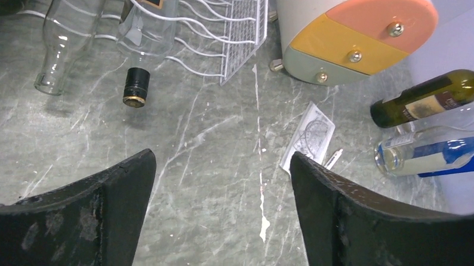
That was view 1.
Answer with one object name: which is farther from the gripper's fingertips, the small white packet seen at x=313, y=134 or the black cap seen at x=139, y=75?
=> The small white packet
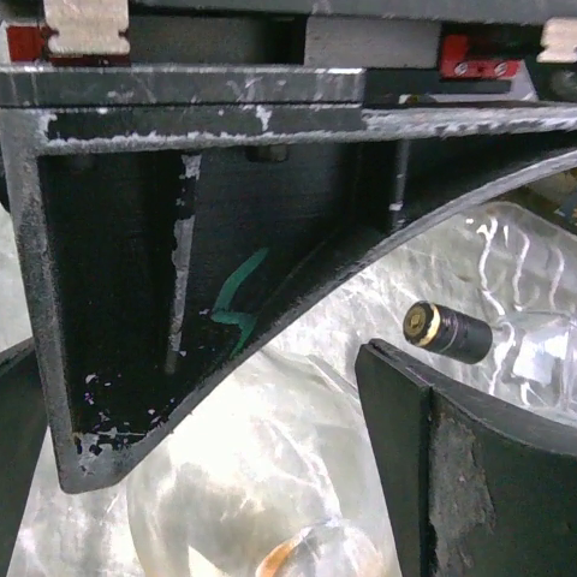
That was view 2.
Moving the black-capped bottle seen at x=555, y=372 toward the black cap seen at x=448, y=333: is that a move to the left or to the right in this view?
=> Left
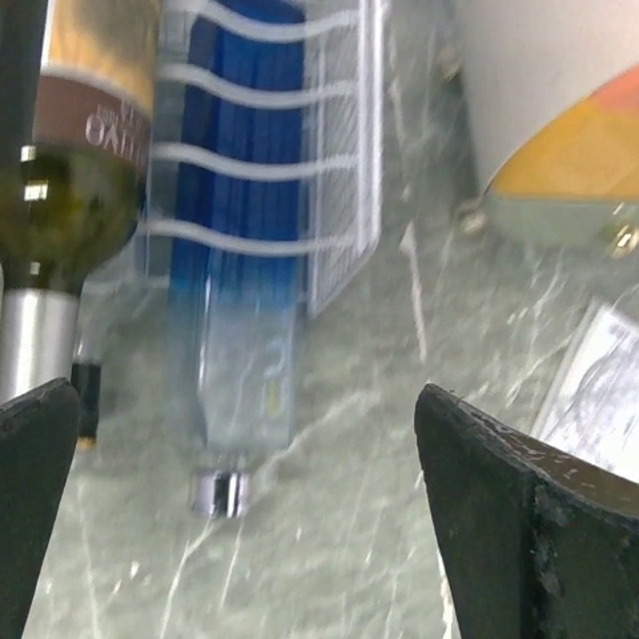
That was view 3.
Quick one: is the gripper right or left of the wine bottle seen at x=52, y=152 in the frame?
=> Right
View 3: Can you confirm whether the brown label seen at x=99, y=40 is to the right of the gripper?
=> No
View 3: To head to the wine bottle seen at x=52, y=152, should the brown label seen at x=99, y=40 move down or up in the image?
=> Down
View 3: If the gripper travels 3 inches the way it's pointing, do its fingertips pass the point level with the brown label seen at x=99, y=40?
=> No
